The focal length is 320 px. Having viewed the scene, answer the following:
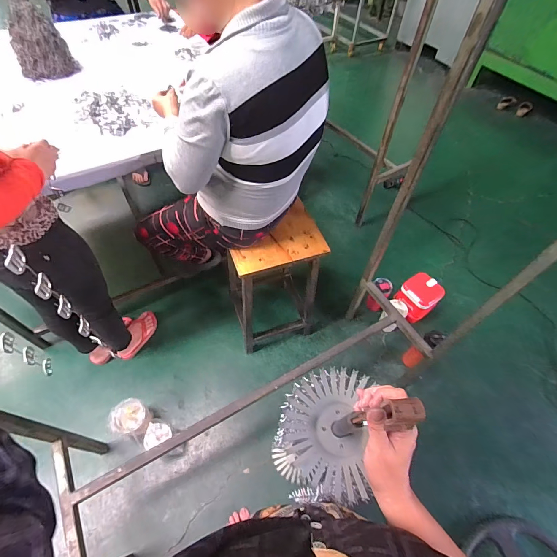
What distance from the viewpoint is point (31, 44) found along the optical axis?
3.888 feet

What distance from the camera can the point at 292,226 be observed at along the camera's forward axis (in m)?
1.062

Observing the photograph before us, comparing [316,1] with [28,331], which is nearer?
[28,331]

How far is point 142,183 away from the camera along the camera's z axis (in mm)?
2091

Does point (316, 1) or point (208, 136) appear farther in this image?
point (316, 1)

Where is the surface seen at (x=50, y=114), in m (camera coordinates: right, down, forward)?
(-0.791, -0.570, 1.100)

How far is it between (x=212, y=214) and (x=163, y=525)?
1.109 meters

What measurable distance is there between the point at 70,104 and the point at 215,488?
150.6cm

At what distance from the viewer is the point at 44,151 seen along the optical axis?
764 millimetres

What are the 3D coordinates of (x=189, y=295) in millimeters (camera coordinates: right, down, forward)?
(-460, 86, 1630)

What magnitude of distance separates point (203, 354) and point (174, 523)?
0.624 meters

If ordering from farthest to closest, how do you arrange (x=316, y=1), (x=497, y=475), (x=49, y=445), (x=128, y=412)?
(x=316, y=1)
(x=497, y=475)
(x=128, y=412)
(x=49, y=445)

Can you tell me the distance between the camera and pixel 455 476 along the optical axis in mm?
1278

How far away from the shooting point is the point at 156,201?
79.94 inches

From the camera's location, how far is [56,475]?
879mm

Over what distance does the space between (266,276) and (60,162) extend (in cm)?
95.5

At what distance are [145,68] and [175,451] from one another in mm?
1547

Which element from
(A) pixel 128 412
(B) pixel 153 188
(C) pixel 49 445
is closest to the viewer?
(C) pixel 49 445

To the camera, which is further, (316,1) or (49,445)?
(316,1)

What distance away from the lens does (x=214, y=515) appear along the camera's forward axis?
114.0cm

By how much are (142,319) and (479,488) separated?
1602 millimetres

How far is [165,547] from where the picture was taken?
1.097 metres

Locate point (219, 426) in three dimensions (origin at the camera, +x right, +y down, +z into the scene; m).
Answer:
(-0.250, 0.625, 1.333)
